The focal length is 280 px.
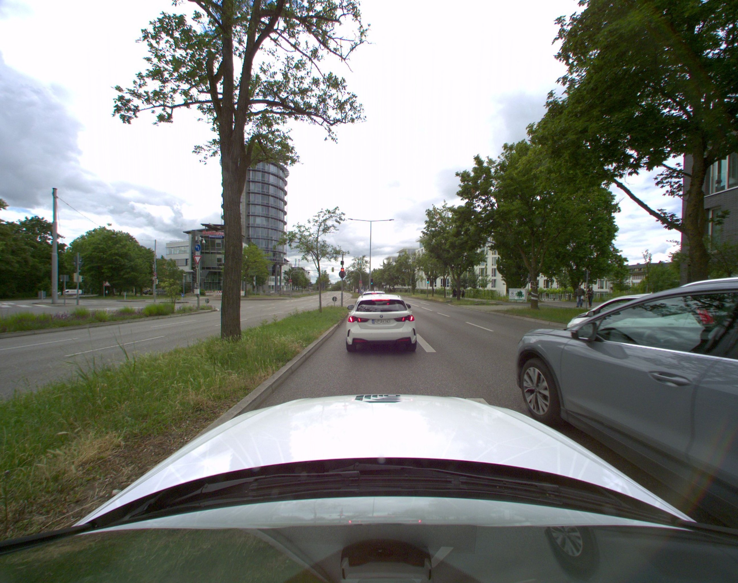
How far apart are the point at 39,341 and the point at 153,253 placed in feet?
188

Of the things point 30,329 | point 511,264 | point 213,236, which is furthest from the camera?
point 213,236

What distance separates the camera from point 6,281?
48350 mm

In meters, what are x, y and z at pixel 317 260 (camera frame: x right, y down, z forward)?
(-3.23, -1.70, 15.87)

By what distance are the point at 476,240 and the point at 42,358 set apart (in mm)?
20445

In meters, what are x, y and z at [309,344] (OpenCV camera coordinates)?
(-1.69, 1.43, 7.27)

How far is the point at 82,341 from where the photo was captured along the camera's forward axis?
367 inches

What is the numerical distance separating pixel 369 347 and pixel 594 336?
182 inches

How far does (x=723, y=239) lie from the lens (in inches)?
528

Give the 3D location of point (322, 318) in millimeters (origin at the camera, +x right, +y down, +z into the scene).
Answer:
(-2499, 1349, 13243)

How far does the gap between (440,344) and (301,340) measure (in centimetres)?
387

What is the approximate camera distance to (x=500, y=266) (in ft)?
106

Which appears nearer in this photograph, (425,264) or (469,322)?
(469,322)

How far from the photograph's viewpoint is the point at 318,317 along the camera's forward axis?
13.7 m

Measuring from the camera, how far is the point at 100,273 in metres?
47.3

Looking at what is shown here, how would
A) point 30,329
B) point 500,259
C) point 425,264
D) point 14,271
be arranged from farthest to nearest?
point 14,271 > point 425,264 > point 500,259 > point 30,329

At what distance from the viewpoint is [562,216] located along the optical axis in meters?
15.0

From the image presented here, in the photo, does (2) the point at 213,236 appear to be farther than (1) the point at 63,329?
Yes

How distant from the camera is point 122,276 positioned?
155 ft

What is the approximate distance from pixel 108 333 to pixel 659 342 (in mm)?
15502

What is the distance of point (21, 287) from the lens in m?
56.3

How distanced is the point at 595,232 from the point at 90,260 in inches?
2846
